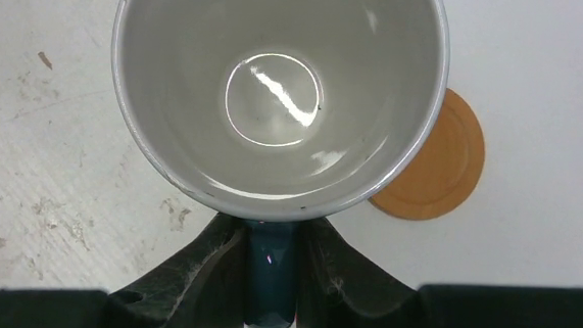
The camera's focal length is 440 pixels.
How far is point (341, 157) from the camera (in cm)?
13.4
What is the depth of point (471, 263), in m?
0.29
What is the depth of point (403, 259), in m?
0.28
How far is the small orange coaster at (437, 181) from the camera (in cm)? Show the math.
Real size: about 8.2 cm
Edge pixels: (406, 218), (476, 117)
Size in the image = sqrt((476 - 406)^2 + (218 - 117)^2) = 123 px
Depth = focal length * real size / size in the image = 440 * 8.2 / 123 = 29.3 cm
